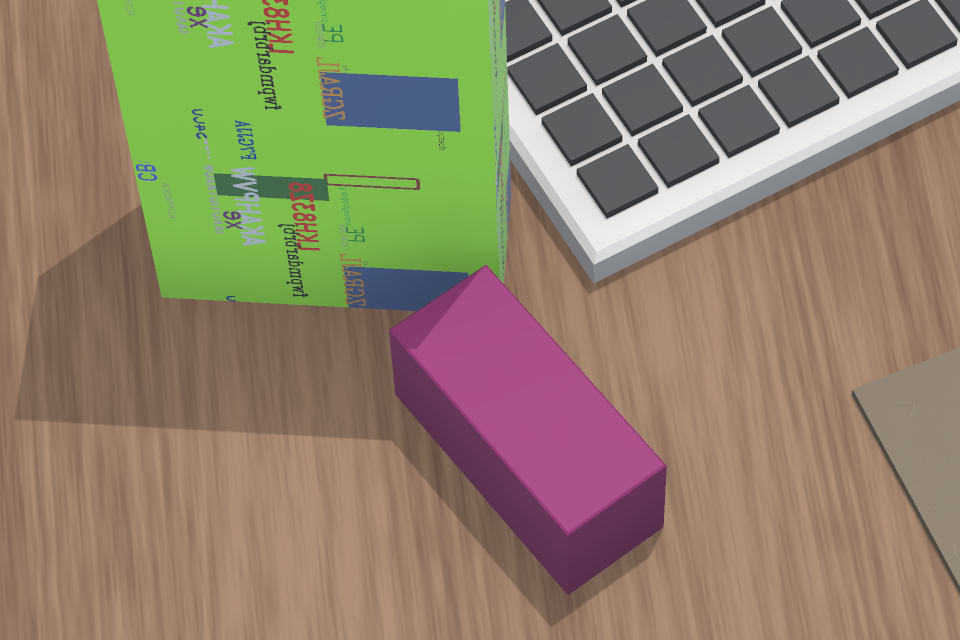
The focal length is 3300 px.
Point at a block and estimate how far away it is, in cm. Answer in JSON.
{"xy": [528, 429], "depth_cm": 82.4}
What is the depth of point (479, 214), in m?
0.837
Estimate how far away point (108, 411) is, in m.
0.871
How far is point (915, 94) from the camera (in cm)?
89.7
